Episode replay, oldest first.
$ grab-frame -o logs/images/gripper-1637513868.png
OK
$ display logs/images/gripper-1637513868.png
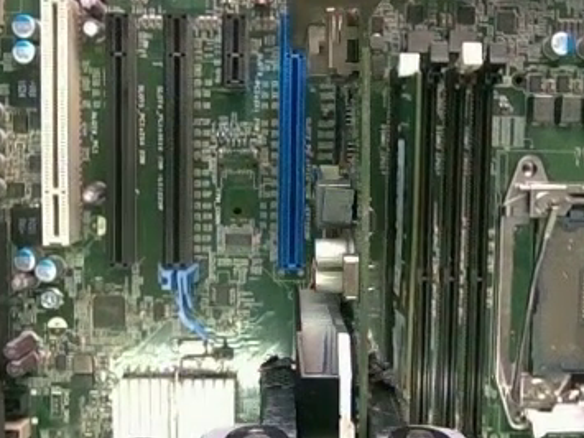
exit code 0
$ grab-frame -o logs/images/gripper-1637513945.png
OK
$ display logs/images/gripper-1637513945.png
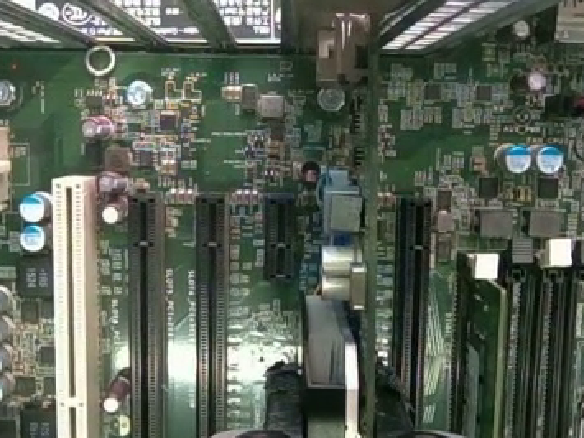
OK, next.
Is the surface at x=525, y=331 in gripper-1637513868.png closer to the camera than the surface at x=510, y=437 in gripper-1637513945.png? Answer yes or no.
No
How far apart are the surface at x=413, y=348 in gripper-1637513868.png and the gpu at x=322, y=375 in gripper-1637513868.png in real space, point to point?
0.119 m
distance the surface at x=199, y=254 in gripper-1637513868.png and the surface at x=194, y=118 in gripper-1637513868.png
0.050 m
